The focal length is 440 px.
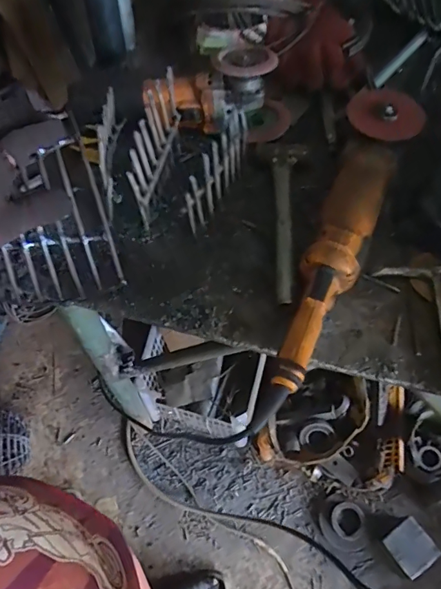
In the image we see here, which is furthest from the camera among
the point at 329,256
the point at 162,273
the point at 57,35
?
the point at 57,35

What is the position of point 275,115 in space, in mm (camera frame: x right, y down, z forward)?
(80, -260, 644)

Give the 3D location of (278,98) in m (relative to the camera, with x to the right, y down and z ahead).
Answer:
(0.084, -0.287, 0.646)

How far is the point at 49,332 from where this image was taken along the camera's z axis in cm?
146.9

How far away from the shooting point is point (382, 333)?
0.473 metres

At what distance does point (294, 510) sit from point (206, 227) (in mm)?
943

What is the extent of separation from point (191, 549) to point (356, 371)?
93.0cm

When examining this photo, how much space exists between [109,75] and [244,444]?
0.983 meters

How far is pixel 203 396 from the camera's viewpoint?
46.40 inches

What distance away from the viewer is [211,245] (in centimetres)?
52.5

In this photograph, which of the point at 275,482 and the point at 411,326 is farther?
the point at 275,482

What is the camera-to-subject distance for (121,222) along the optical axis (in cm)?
54.4

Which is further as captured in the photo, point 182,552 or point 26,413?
point 26,413

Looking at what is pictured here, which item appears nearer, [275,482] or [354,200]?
[354,200]

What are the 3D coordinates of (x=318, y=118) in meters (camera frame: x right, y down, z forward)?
(0.140, -0.250, 0.628)

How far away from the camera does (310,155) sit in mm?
580

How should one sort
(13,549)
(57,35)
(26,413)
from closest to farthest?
(13,549)
(57,35)
(26,413)

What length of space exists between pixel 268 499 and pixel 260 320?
2.913 ft

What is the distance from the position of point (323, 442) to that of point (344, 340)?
0.705 metres

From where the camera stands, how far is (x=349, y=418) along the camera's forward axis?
107.0 cm

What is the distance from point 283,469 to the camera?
1.220 m

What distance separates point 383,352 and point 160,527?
95.8 cm

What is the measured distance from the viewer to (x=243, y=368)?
1226 mm
